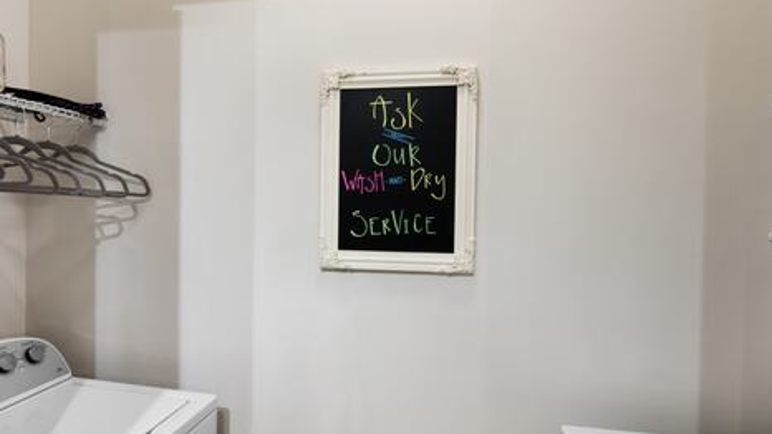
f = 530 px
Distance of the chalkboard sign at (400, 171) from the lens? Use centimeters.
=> 118.7 cm
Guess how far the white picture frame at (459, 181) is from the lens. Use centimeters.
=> 116.4 cm
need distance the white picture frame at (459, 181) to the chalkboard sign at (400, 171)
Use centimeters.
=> 13.5 cm
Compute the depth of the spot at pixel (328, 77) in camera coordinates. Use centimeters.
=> 119.9 cm
